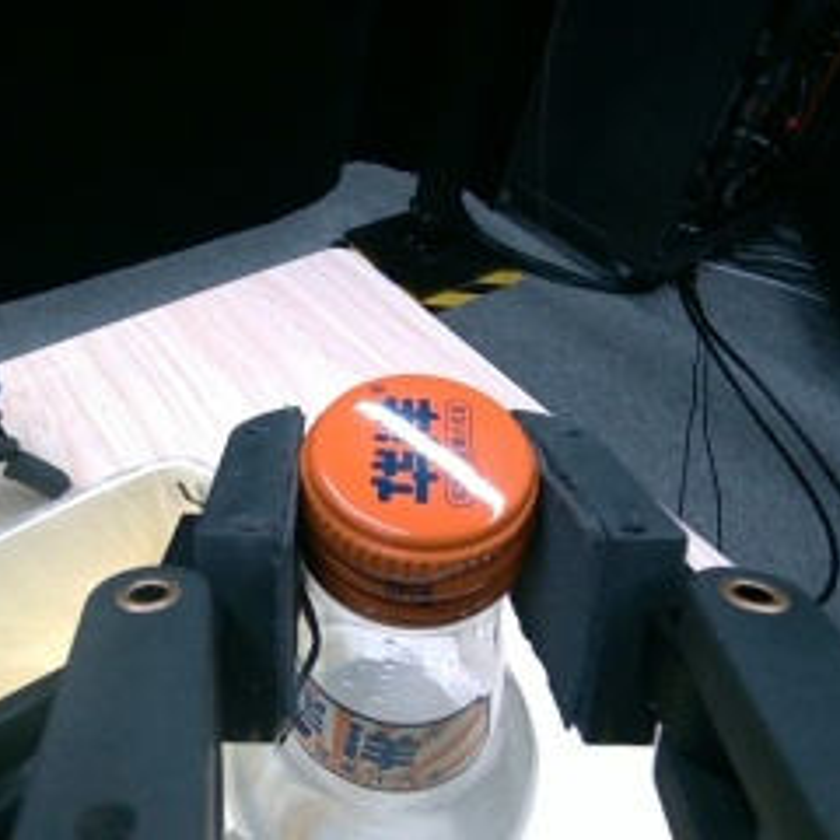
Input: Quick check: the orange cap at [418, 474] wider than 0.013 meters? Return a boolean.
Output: True
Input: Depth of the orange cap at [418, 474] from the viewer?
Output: 8.5 centimeters
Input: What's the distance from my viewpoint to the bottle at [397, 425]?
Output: 9.1 centimeters
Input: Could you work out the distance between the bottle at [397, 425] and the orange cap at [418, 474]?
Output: 0.8 centimeters
